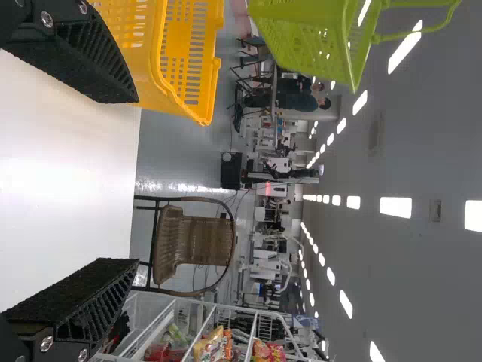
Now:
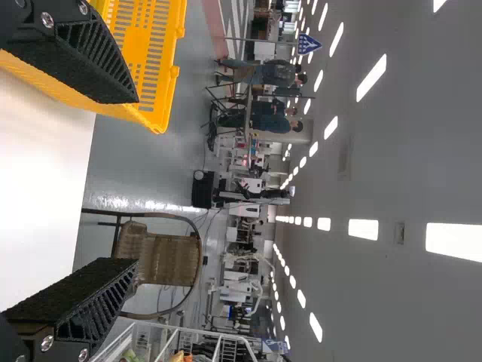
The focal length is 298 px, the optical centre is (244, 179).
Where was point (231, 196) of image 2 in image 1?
[259, 176]
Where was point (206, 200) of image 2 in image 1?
[235, 181]
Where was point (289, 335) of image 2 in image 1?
[319, 311]
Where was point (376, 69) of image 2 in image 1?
[409, 38]
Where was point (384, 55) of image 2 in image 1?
[419, 21]
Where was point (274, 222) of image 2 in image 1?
[301, 201]
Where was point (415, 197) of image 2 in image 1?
[452, 173]
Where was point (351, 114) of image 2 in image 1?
[380, 89]
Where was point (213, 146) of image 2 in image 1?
[239, 127]
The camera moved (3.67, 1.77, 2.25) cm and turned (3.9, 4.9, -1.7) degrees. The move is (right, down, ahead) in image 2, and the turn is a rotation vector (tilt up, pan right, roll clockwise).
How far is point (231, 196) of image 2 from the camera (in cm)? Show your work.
In image 1: (259, 176)
Lens distortion: small
With the camera's turn undone = (259, 176) rotated by (-3.9, -4.9, 1.7) degrees = (233, 196)
Parallax in x = 233 - 231 = 2 px, too small to triangulate
Depth: about 474.5 cm
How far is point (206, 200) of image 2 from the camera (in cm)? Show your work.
In image 1: (235, 181)
Lens distortion: small
With the camera's turn undone = (235, 181) rotated by (-3.9, -4.9, 1.7) degrees = (209, 201)
Parallax in x = 209 - 206 = 3 px, too small to triangulate
Depth: about 459.7 cm
